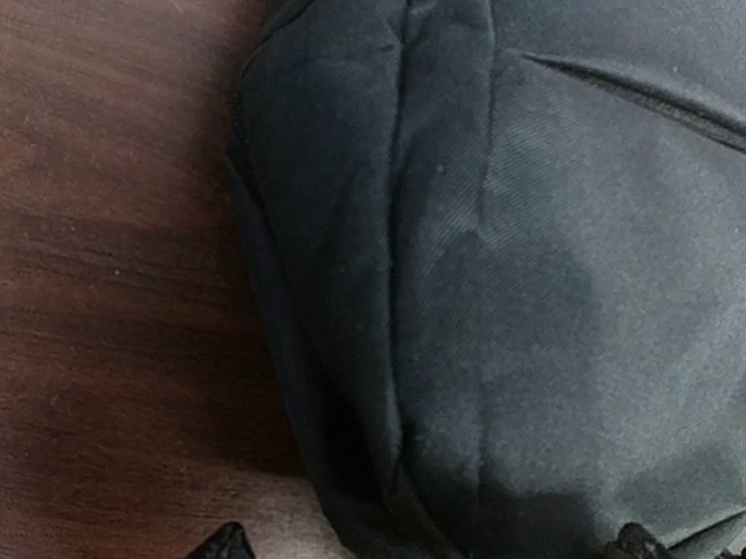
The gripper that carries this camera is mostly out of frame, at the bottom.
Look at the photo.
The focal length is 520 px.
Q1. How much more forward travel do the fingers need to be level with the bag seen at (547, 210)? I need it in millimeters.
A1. 35

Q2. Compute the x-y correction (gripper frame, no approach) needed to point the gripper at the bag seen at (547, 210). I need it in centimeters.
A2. 2.3 right, 5.9 up

